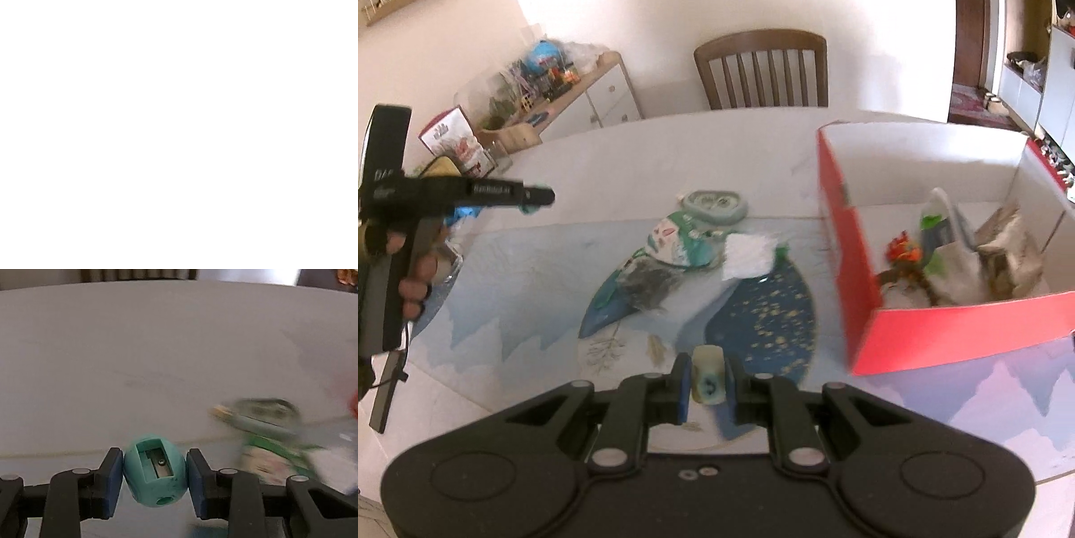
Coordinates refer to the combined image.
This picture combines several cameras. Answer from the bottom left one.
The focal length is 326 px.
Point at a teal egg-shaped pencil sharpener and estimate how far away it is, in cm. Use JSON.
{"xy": [154, 476], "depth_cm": 13.7}
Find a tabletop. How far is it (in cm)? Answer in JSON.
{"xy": [71, 350], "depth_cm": 40.2}
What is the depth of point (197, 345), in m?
0.420
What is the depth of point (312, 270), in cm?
229.9
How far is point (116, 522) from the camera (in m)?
0.259
